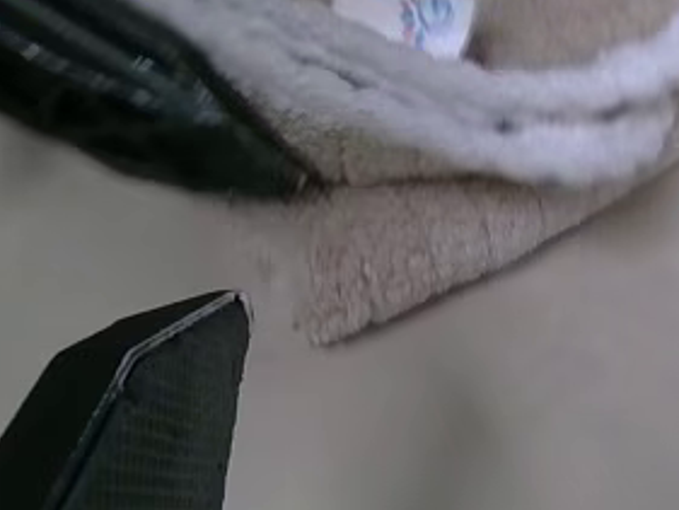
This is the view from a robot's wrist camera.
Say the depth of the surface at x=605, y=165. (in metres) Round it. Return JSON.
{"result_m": 0.16}
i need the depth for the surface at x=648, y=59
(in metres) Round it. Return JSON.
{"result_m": 0.16}
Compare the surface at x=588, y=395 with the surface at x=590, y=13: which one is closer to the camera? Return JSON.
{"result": "surface at x=588, y=395"}
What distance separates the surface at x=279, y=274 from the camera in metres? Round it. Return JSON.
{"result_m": 0.17}
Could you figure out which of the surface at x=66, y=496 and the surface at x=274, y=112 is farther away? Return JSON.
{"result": "surface at x=274, y=112"}
